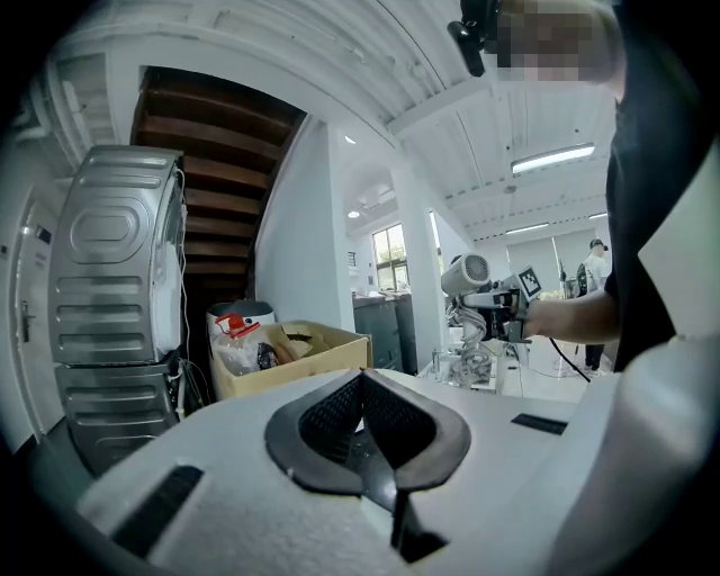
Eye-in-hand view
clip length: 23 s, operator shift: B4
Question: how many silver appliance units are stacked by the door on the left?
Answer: Two

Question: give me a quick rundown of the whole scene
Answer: It's a fisheye view of a white-walled indoor workspace, with the gripper's black jaws in the foreground. On the left are stacked silver appliances, a dark staircase and an open cardboard box of assorted stuff. On the right, someone in a dark top has an arm out by a handheld device, and another person stands in the background.

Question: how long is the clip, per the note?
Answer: The clip is 23 s long.

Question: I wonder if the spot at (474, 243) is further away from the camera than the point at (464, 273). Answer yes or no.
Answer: yes

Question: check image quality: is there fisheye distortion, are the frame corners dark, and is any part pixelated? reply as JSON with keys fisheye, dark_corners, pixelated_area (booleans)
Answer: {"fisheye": true, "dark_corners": true, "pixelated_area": true}

